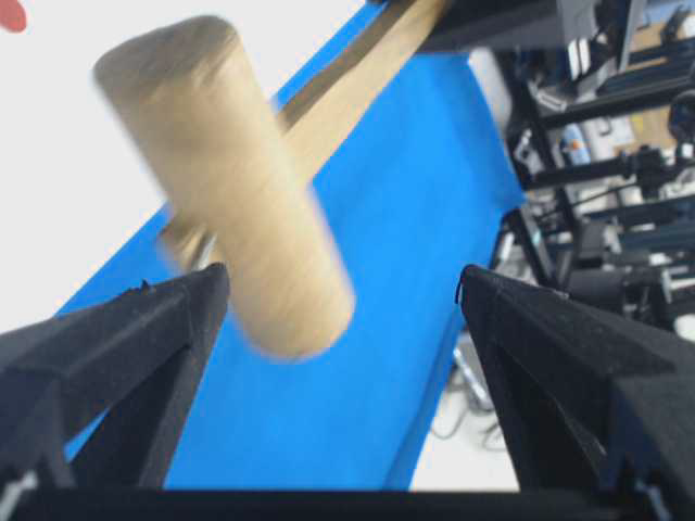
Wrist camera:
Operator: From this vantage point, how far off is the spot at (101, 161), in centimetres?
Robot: 34.2 cm.
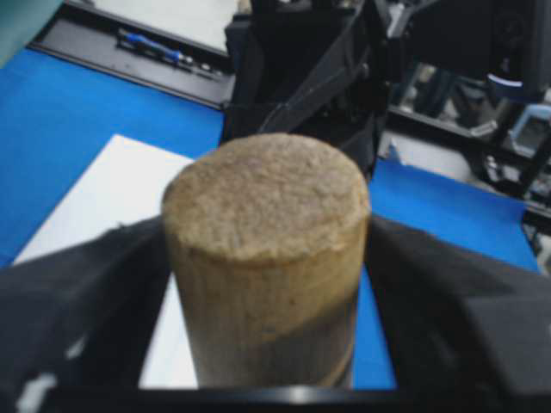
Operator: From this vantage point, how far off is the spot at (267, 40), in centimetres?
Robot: 25.2 cm.
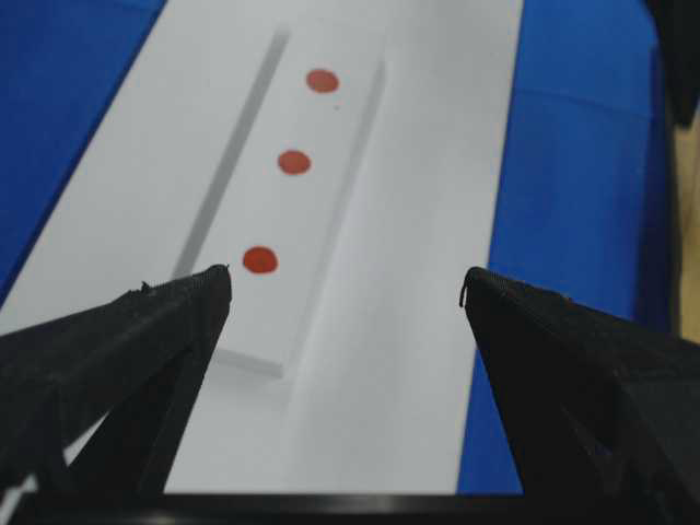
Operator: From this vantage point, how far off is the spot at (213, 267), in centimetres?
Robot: 16.0 cm.
